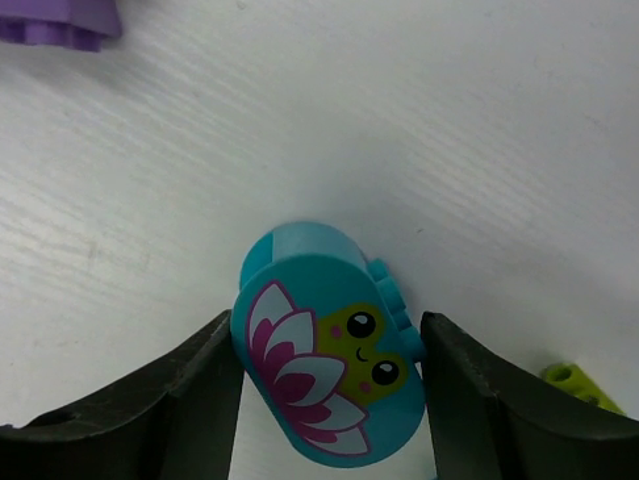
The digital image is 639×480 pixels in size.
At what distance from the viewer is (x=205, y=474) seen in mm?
106

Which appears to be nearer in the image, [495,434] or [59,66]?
[495,434]

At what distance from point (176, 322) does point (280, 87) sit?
0.250 feet

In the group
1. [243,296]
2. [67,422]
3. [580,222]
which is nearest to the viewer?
[67,422]

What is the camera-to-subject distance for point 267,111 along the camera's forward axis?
142mm

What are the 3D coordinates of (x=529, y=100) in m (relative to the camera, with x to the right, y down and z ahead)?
(0.058, -0.039, 0.143)

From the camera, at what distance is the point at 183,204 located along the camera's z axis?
149 mm

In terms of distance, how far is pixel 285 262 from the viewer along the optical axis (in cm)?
12.3

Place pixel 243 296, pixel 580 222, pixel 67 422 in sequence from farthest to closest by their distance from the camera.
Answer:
1. pixel 580 222
2. pixel 243 296
3. pixel 67 422

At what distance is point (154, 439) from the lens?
0.079 m

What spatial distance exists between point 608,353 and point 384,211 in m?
0.089

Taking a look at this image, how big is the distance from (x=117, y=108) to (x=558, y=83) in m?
0.121

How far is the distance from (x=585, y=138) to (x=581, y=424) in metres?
0.104

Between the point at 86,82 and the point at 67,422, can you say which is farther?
the point at 86,82

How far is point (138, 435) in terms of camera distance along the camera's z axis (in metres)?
0.074

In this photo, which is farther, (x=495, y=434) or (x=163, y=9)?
(x=163, y=9)

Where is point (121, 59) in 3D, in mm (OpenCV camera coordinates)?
(-52, -47, 138)

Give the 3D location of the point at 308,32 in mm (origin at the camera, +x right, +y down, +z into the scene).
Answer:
(-3, -55, 137)

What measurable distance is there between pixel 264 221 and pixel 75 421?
0.280ft

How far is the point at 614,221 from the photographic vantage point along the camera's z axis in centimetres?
15.3

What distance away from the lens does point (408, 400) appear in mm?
132

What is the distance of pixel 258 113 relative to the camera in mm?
143
